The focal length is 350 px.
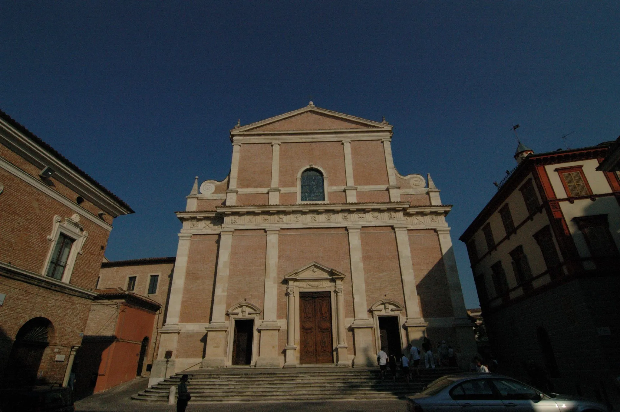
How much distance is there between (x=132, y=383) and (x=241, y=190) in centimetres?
1375

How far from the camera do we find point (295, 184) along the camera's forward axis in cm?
2312

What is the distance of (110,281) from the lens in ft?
92.1

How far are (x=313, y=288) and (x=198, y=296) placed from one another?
21.7 ft

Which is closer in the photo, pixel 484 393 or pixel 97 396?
pixel 484 393

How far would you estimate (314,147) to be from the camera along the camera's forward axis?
24.5 metres

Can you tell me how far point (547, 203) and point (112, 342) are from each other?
80.7 feet

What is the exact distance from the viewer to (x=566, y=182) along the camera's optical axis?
1686 centimetres

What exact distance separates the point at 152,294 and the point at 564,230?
26743mm

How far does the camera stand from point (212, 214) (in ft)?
72.1

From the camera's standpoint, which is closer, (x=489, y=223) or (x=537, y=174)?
(x=537, y=174)

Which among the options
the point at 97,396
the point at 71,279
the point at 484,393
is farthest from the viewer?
the point at 97,396

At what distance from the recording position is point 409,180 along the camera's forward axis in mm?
23469

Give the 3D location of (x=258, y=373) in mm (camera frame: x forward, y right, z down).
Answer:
(15805, -2320, 7569)

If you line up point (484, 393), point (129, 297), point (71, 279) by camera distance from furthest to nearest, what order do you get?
1. point (129, 297)
2. point (71, 279)
3. point (484, 393)

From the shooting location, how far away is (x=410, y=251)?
2081 centimetres

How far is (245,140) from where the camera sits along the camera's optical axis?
81.7 ft

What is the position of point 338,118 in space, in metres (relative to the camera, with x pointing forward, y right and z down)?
(25.58, 2.12, -6.42)

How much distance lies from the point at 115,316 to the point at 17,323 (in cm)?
970

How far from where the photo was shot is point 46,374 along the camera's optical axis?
520 inches

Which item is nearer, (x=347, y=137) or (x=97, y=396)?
(x=97, y=396)

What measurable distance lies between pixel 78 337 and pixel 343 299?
1255 centimetres

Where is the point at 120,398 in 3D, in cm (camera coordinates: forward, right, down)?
(1652, -895, 908)
